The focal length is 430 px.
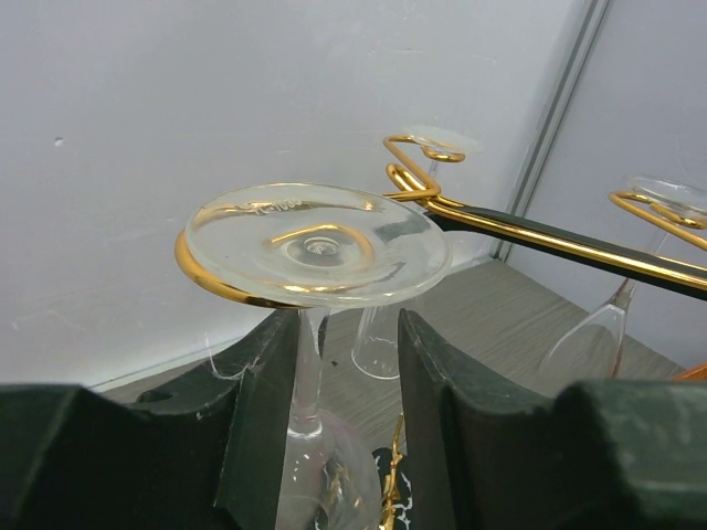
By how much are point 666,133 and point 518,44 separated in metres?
0.25

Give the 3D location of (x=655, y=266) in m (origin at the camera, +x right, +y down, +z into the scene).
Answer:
(0.127, 0.000, 0.180)

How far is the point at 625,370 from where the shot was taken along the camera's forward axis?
58.7 centimetres

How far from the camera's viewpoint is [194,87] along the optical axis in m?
0.36

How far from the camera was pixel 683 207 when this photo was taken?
0.25 metres

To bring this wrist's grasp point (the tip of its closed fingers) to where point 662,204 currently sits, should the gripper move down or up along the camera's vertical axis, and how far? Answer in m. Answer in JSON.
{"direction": "up", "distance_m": 0.054}

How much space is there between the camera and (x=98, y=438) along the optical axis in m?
0.04

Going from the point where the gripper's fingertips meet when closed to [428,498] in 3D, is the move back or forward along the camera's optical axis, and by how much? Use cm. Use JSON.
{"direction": "back", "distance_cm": 6.2}

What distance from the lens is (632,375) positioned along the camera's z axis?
57.7 centimetres

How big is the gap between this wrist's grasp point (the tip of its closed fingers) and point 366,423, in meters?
0.32

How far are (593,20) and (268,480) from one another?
792mm

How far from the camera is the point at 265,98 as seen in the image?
1.321 feet

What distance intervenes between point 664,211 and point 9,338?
0.49 meters

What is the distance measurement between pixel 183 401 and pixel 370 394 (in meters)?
0.42

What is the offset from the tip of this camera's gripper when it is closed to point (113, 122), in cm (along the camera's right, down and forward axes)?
(-18.4, -13.0, 18.3)

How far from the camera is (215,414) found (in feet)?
0.19

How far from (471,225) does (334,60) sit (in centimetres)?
30.4

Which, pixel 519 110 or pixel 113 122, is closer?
pixel 113 122

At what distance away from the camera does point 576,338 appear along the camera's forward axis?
0.32 meters

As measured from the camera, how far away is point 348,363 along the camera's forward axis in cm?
50.4

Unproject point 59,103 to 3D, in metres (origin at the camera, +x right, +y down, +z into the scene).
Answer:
(-0.210, -0.117, 0.305)

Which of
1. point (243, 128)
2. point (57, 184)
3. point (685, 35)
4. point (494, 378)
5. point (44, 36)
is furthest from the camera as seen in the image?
point (685, 35)

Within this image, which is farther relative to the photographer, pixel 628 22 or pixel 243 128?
pixel 628 22

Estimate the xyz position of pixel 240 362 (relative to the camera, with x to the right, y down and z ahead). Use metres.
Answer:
(-0.024, 0.020, 0.092)

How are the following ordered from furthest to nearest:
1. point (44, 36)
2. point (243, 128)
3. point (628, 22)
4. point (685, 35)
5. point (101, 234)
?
point (628, 22) → point (685, 35) → point (243, 128) → point (101, 234) → point (44, 36)

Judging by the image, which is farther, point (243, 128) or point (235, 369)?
point (243, 128)

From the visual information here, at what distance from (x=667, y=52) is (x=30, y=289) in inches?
32.01
